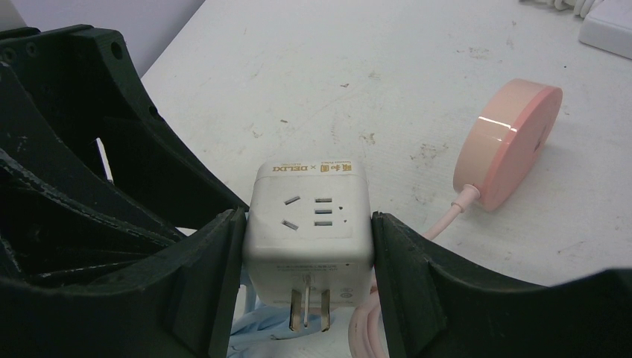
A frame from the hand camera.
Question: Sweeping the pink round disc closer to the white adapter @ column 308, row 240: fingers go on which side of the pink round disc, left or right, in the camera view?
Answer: right

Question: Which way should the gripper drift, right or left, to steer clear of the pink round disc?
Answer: left

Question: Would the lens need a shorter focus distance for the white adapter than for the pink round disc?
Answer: yes

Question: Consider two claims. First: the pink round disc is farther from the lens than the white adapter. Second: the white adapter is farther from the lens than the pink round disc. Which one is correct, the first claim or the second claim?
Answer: the first claim

